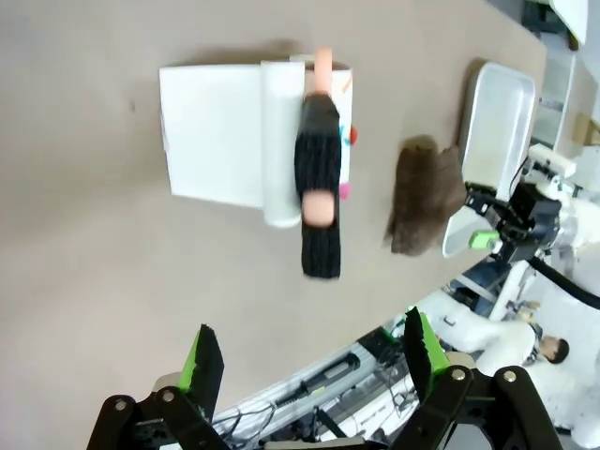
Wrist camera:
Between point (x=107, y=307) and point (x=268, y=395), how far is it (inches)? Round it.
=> Roughly 24 in
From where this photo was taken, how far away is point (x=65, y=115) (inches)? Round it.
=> Roughly 7 in
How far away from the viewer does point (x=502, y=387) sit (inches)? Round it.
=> Roughly 3 in
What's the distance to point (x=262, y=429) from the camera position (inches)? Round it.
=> Roughly 33 in
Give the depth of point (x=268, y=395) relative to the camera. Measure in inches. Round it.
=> Roughly 31 in
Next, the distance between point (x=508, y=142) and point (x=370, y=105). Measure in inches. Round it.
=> Roughly 19 in
